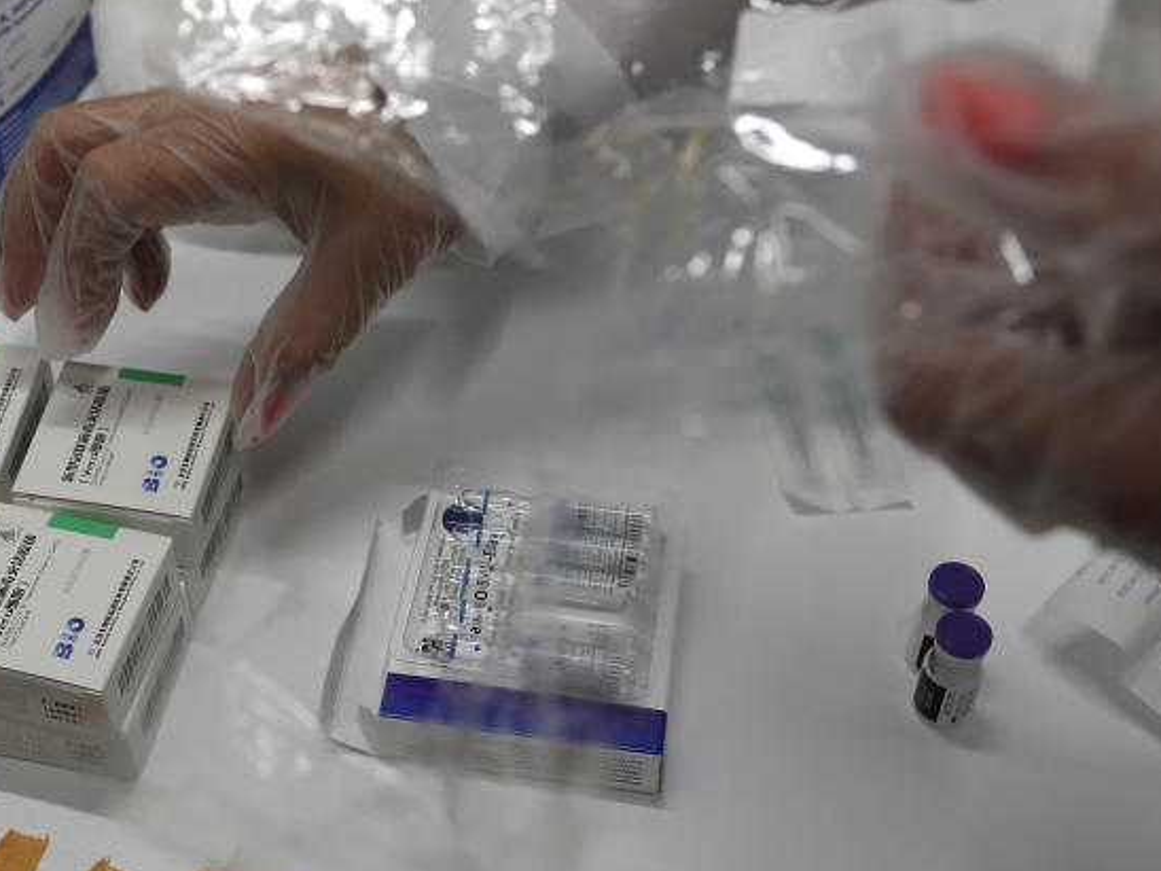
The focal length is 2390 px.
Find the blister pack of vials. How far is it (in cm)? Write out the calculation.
Position in the image: (539, 590)
Endpoints: (405, 588), (668, 588)
Size in the image = 668 - 405 = 263 px
Actual size ≈ 7.9 cm
Distance from the camera = focal length · actual size / size in the image = 2390 · 7.9 / 263 = 71.8 cm
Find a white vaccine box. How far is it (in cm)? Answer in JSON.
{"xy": [54, 619], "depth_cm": 69.1}
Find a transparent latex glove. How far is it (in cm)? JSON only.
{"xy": [225, 181], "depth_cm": 75.0}
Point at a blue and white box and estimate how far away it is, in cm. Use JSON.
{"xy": [11, 20], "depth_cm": 83.4}
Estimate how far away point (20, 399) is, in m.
0.755
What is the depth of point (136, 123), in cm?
75.7
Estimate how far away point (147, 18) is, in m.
0.845
